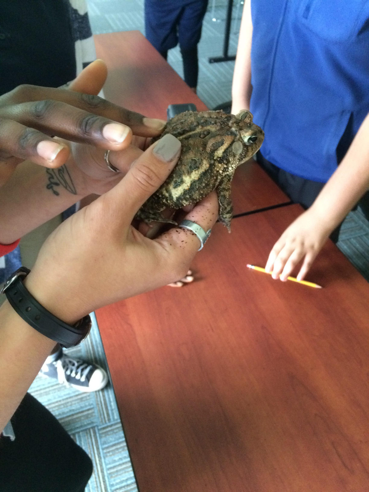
1. How far is the gray sneaker @ (74, 372) from me, looking through this camera (centimetres)? Roughly is fine.
121 centimeters.
2. Looking at the picture, what's the actual width of the gray sneaker @ (74, 372) (centimetres)? Roughly is fine.
9 centimeters.
3. What size is the yellow pencil @ (288, 278) along its longest edge (centimetres)? Roughly is fine.
18 centimeters.
